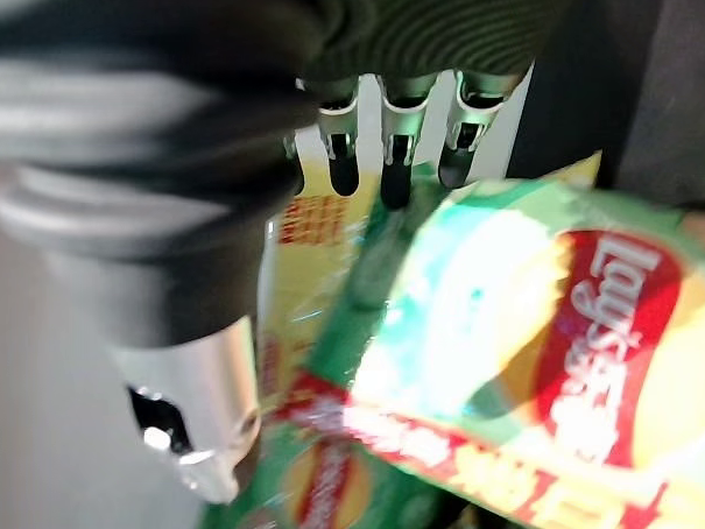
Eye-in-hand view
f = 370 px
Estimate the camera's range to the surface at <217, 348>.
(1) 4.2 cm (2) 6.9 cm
(2)
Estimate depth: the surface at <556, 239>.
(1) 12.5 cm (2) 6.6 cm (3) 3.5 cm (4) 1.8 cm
(1)
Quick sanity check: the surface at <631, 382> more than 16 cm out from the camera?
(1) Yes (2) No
(2)
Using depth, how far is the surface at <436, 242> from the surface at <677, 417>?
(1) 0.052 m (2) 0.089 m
(2)
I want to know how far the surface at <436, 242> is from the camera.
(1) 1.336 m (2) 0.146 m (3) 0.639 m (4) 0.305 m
(2)
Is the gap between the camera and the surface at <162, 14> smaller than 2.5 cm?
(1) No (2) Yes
(1)
